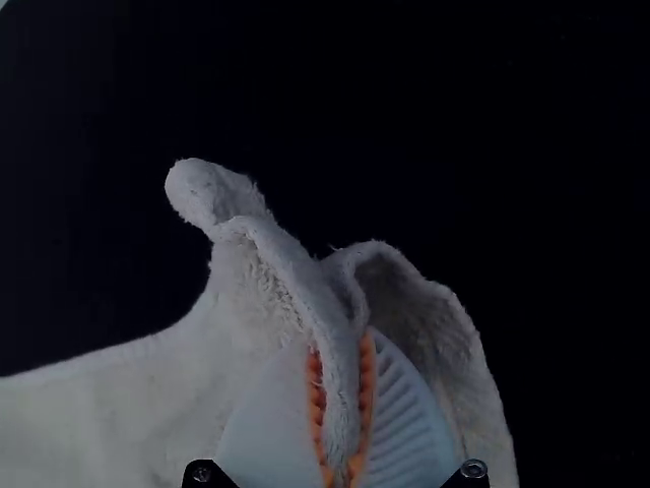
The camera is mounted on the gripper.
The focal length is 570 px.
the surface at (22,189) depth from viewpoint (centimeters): 35.1
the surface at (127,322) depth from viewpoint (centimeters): 26.1
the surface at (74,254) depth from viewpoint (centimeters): 30.2
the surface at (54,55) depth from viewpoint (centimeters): 34.4
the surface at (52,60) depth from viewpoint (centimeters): 34.5
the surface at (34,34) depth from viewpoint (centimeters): 35.2
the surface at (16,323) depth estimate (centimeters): 33.7
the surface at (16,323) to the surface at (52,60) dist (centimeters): 19.5
